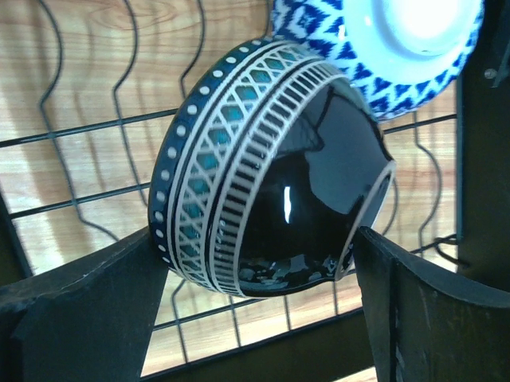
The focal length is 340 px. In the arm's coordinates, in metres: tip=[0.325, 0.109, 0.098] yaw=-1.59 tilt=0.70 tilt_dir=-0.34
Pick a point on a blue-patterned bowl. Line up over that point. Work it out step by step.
Blue-patterned bowl: at (398, 43)
Spot straight below the gripper: (260, 230)
Error right in the picture ≈ 0.064 m
Error up in the picture ≈ 0.079 m
Picture right, in the arm's axes = (cos(yaw), sin(yaw)) = (cos(-1.59), sin(-1.59)) = (-0.019, -1.000)
Picture up, in the arm's axes = (-sin(yaw), cos(yaw)) = (1.000, -0.019)
Move = error right · picture right + error up · picture up = 0.064 · (-0.019, -1.000) + 0.079 · (1.000, -0.019) = (0.078, -0.066) m
New position = tip + move = (0.325, 0.109) + (0.078, -0.066) = (0.403, 0.043) m
Length of the move = √(0.078² + (-0.066)²) = 0.102 m
Lined up already (within 0.02 m)? 0.102 ≥ 0.02, so no
